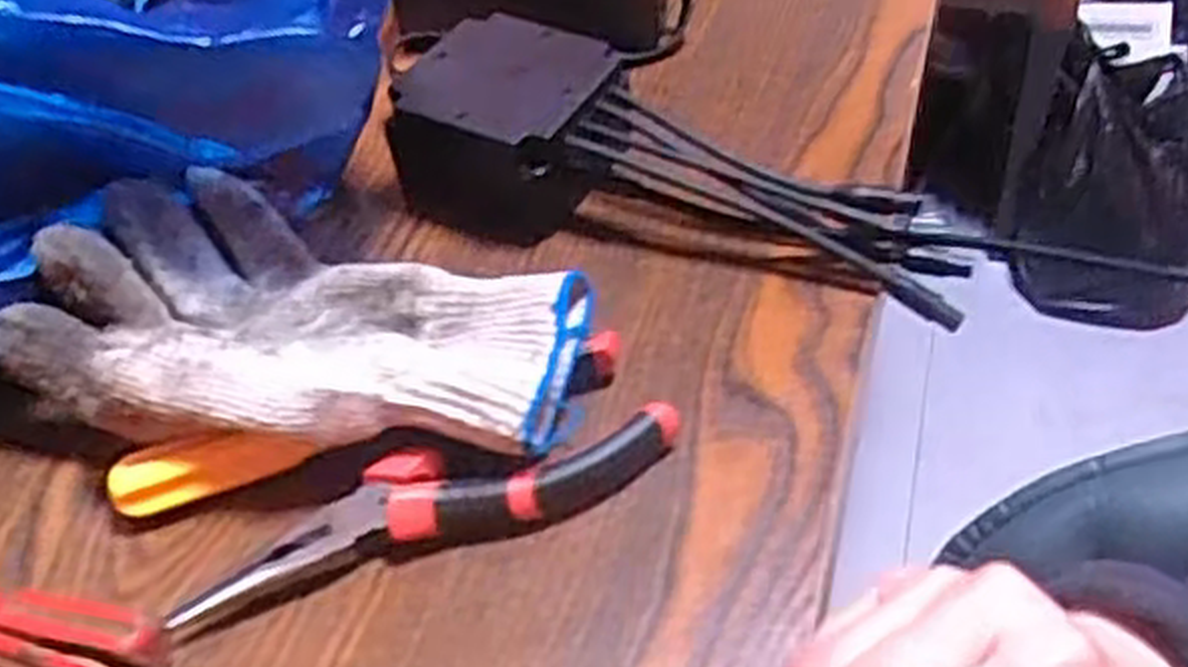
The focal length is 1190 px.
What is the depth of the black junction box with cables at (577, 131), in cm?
48.3
